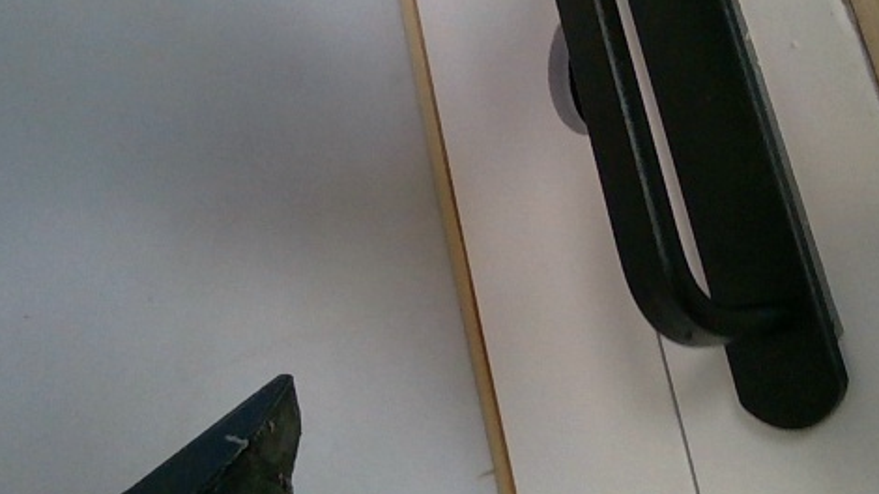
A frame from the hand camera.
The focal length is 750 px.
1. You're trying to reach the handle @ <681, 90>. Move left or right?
right
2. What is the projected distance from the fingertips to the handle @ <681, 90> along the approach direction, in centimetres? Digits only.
8.3
